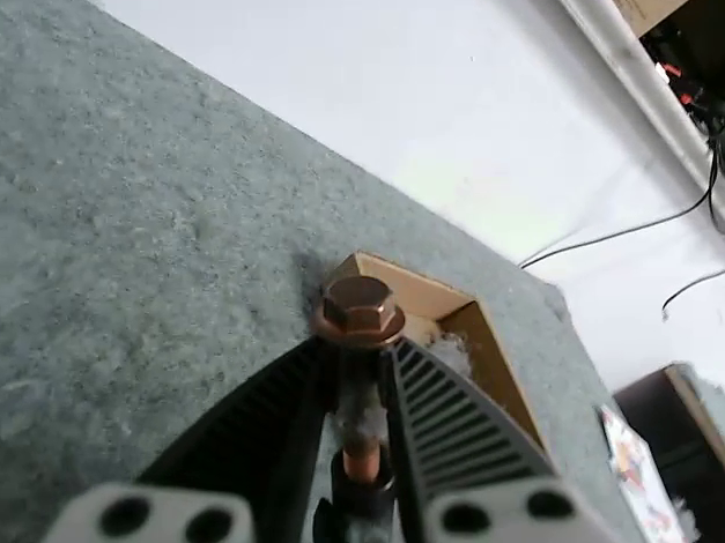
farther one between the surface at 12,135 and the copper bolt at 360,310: the surface at 12,135
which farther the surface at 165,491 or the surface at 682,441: the surface at 682,441
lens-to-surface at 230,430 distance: 9 cm
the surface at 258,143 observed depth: 43 cm
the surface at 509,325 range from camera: 58 cm
